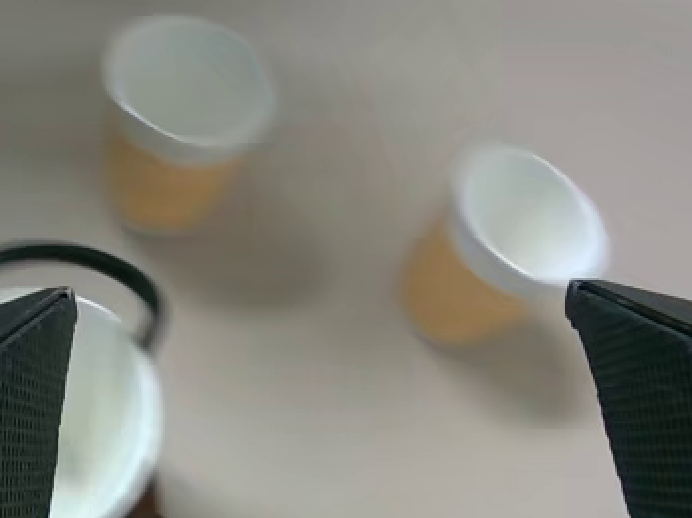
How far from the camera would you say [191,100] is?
348mm

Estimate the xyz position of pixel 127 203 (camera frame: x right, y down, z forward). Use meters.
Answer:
(-0.100, -0.025, 0.358)

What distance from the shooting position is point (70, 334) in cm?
10.1

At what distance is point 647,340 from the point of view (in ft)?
0.300

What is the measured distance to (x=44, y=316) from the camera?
0.090m

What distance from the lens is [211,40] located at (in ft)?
1.120

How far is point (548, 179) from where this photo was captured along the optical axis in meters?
0.373

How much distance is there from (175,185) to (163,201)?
13mm

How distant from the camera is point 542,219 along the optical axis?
1.229ft

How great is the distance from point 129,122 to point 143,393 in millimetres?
121

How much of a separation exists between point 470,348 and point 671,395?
324 mm

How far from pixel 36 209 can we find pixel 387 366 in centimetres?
17.9

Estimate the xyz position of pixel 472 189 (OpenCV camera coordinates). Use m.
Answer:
(0.057, -0.031, 0.363)

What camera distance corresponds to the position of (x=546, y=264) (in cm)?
37.5

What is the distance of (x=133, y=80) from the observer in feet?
1.106

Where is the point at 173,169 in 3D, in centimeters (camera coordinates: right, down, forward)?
(-7.3, -3.8, 33.3)
